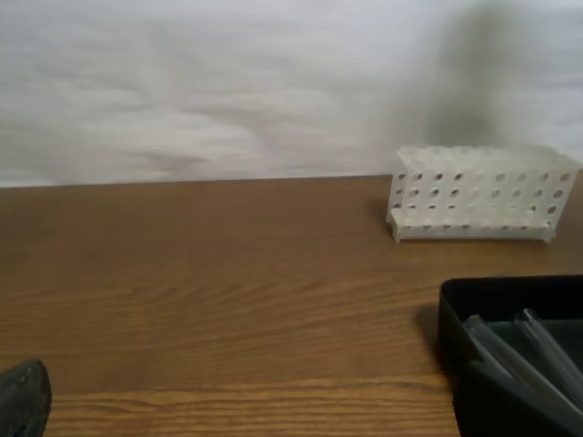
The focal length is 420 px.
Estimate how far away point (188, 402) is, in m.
0.301
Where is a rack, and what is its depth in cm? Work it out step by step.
Pixel: (479, 193)
Edge pixels: (391, 193), (569, 193)
Span in the image = 569 - 391 = 178 px
Actual span ~ 18.8 cm
Distance from the camera = focal length * actual span / span in the image = 420 * 18.8 / 178 = 44.4 cm
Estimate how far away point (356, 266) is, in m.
0.441
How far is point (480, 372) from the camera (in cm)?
8.7
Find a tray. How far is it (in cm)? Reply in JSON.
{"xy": [547, 288], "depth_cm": 34.8}
